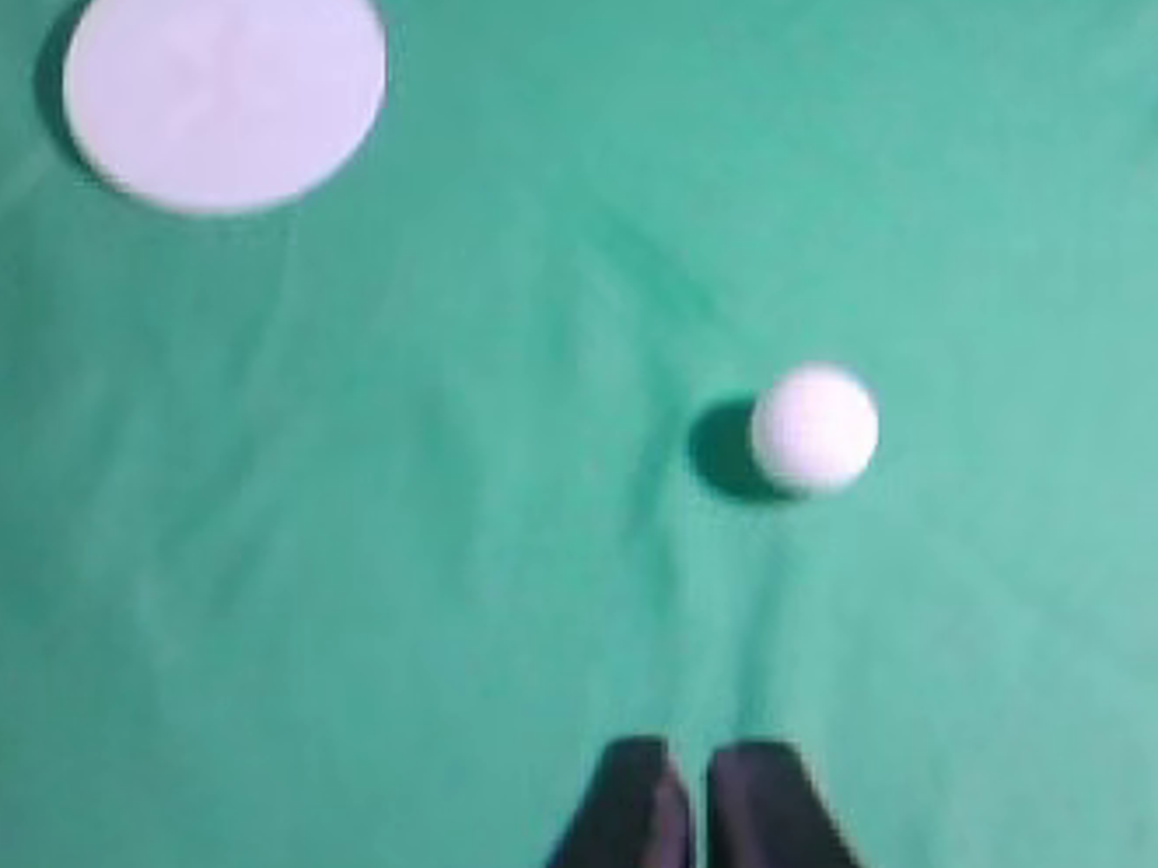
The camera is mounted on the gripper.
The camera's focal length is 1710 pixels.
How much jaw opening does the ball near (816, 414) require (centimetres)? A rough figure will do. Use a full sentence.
To fit around the ball near (816, 414), the fingers should spread 4 centimetres.
